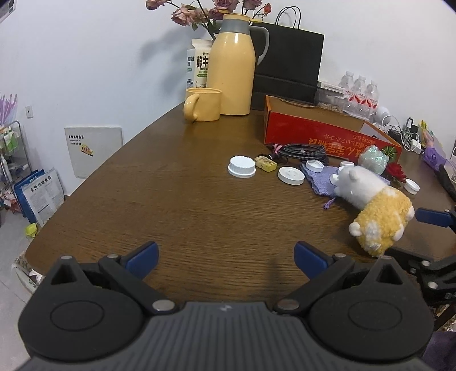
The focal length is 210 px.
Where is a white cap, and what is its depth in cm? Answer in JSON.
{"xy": [241, 166], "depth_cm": 29.8}
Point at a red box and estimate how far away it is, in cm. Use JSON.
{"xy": [344, 135], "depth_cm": 37.2}
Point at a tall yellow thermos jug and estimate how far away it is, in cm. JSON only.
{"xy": [231, 56], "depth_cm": 49.4}
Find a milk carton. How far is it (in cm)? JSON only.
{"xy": [198, 53], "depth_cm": 56.1}
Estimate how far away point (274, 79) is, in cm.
64.7
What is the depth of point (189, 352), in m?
0.04
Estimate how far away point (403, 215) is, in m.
0.18
